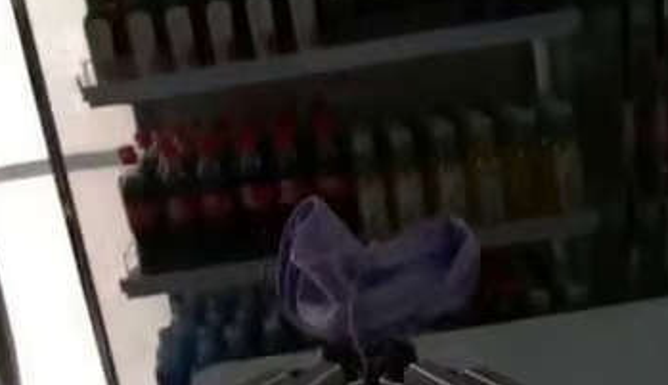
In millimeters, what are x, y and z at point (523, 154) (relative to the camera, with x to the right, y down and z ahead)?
(346, -70, 1158)

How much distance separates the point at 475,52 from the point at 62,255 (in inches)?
50.66

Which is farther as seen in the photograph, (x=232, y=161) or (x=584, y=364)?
(x=232, y=161)

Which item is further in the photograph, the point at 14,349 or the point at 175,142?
the point at 14,349

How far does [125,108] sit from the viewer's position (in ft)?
5.275

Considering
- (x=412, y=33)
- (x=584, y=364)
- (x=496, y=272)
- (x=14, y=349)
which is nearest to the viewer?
(x=584, y=364)

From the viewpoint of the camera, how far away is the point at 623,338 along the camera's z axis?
1.957 feet

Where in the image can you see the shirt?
(366, 274)

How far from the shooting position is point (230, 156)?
1173 mm

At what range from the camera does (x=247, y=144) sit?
1.192 metres

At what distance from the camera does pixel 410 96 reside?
1.446 meters

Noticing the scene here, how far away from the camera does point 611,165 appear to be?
1113 millimetres

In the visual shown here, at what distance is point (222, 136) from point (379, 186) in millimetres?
325

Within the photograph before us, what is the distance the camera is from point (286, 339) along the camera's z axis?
121.5 cm

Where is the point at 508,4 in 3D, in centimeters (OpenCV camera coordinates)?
(31.3, -33.7, 114.1)

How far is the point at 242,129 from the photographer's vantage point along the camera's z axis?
4.080 ft

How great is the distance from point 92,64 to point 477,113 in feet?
2.354

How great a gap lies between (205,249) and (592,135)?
0.746 m
